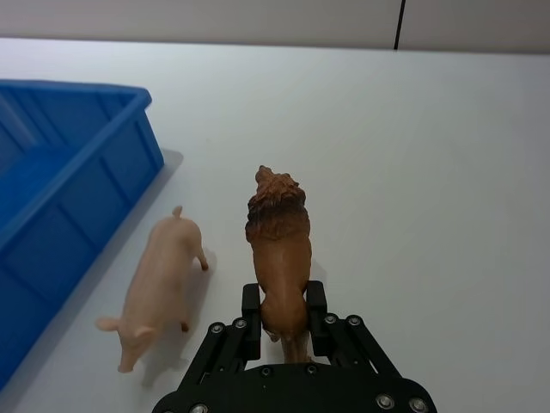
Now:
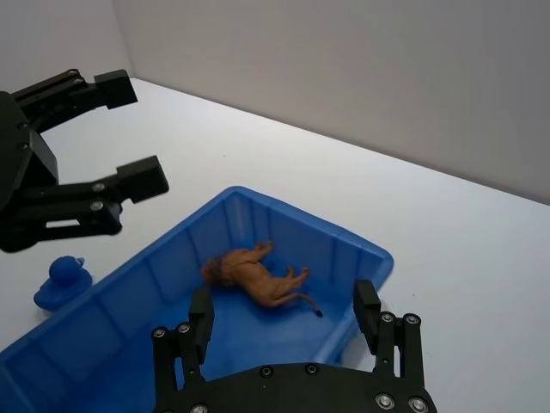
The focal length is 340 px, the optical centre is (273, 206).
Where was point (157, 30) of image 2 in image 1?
out of view
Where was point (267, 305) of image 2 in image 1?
hidden
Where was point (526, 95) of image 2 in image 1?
out of view
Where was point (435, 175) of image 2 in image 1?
[232, 48]
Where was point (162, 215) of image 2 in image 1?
out of view
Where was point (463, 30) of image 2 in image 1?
out of view
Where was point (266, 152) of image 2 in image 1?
[65, 69]
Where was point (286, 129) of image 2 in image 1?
[86, 44]
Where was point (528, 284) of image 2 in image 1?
[305, 104]
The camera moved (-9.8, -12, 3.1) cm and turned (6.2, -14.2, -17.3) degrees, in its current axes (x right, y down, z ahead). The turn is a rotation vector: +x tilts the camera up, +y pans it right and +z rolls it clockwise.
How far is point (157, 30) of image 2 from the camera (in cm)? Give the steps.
In image 1: out of view, so can't triangulate
Depth ≈ 68.0 cm
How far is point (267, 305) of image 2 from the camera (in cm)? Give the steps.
In image 1: hidden, so can't triangulate
Depth ≈ 30.2 cm
